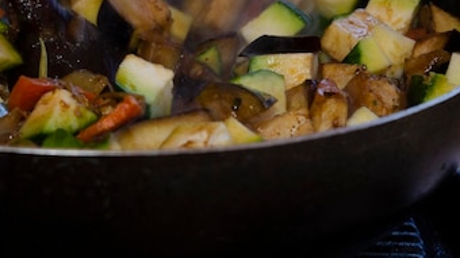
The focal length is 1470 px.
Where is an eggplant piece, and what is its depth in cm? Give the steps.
Location: (282, 45)
Edges: (241, 50), (319, 42)
Span in pixels = sqrt((319 - 241)**2 + (50 - 42)**2) = 78 px
Physical span ~ 2.8 cm
Distance from the camera = focal length * physical span / span in pixels = 1470 * 2.8 / 78 = 52.8 cm
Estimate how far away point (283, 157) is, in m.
0.382
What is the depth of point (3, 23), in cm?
53.8
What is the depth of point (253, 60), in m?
0.511
